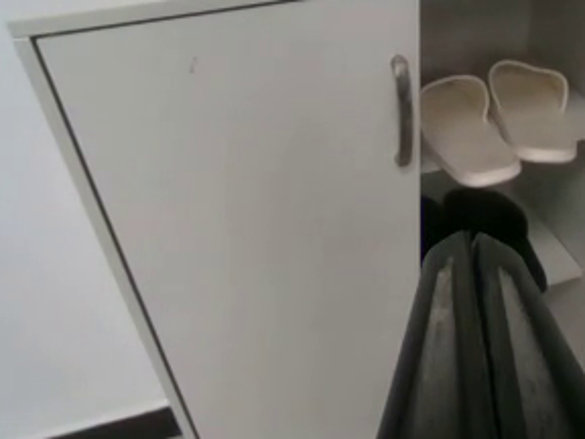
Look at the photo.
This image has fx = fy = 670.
Next: depth of the spot at pixel <41, 407> minus depth of the spot at pixel <43, 1>.
Answer:
0.547 m
How far from the spot at pixel <11, 175> is the spot at pixel <41, 407>?
Answer:
0.363 m
Please report the distance between the lens and the spot at pixel <104, 287>.
Answer:
0.859 m
how far away is the spot at pixel <7, 381> from the spot at pixel <43, 1>
Answer:
0.645 m
Say the depth of the spot at pixel <220, 129>.
Answer:
0.463 m
Which is further off, the spot at pixel <173, 192> or the spot at pixel <7, 381>?
Answer:
the spot at pixel <7, 381>
For the log: distance between the spot at pixel <173, 192> and the spot at pixel <104, 287>?
Answer:
0.415 m
What's the depth of the spot at pixel <11, 175> in this frame?
Answer:
0.756 m
